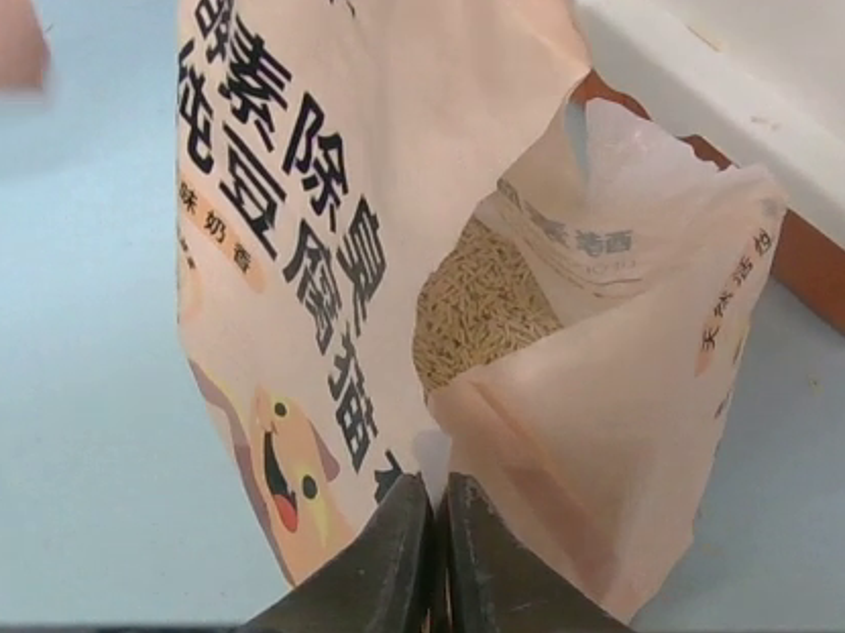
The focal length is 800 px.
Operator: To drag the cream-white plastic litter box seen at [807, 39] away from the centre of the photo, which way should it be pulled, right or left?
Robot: right
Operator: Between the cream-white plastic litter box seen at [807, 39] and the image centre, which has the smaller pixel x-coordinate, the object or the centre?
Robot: the centre
